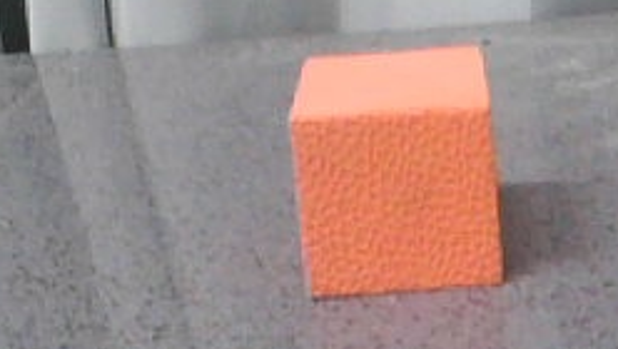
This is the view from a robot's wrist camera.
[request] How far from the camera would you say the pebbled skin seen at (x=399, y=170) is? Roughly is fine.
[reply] 36 centimeters
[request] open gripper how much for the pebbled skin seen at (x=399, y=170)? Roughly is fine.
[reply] 6 centimeters
